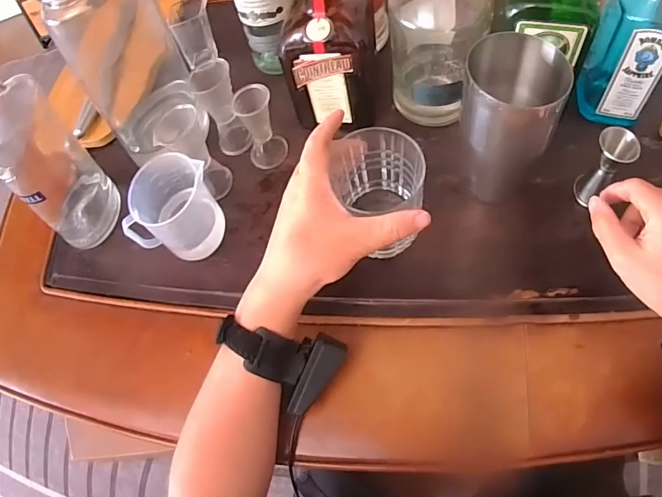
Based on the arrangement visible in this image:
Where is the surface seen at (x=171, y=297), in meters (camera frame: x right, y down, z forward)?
(-0.166, 0.051, 0.463)

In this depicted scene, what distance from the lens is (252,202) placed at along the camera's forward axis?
49.4cm

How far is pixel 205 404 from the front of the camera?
0.343 meters

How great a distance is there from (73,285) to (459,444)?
44.1 centimetres

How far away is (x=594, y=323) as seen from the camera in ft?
1.199

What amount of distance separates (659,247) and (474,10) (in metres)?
0.263

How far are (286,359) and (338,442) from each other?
0.296 feet

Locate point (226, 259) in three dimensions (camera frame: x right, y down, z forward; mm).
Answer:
(-107, 12, 472)

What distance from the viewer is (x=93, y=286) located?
1.597 feet

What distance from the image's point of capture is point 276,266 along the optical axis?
1.140 ft

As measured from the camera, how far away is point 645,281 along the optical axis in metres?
0.274

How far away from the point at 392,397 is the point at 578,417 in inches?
6.31

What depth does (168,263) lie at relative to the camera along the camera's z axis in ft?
1.595

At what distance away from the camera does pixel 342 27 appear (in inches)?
15.24

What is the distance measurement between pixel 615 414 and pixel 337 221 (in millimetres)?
287

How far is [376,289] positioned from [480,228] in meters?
0.123

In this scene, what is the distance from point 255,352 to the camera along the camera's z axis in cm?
33.5

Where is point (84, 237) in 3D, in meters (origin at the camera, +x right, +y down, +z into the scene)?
(-0.300, -0.005, 0.507)
